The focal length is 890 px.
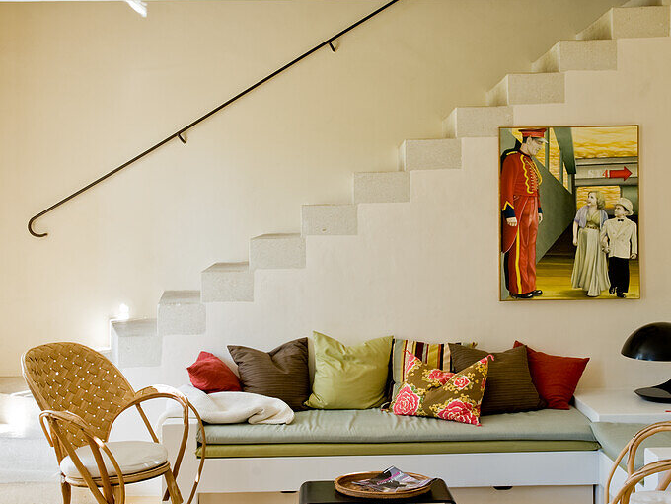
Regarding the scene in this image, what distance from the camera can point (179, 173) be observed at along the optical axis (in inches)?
237

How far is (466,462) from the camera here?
14.8 ft

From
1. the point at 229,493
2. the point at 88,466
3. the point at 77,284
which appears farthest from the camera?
the point at 77,284

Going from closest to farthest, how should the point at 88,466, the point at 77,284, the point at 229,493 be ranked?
the point at 88,466 < the point at 229,493 < the point at 77,284

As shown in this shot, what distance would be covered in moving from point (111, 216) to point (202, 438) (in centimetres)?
216

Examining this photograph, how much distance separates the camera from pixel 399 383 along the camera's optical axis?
16.7ft

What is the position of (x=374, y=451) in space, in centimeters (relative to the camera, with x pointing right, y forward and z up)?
(20, 452, -101)

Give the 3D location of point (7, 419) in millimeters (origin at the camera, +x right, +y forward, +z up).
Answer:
(-1962, 5304, -1000)

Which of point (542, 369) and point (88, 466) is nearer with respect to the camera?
point (88, 466)

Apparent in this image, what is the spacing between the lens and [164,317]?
5254 mm

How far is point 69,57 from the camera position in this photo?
6004 millimetres

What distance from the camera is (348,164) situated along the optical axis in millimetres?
6033

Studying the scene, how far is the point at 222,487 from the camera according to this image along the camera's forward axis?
4505 millimetres

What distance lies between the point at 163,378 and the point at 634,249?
2.88 m

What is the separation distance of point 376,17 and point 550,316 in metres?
2.32

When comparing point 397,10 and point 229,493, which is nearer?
point 229,493

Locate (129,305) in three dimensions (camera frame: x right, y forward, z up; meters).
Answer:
(-1.39, 6.00, -0.36)

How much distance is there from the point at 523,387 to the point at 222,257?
2.24m

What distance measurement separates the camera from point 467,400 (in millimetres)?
4738

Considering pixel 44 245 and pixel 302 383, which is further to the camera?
pixel 44 245

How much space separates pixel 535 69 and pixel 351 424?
8.46 ft

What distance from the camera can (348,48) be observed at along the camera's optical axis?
603 cm

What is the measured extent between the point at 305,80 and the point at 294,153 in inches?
19.5
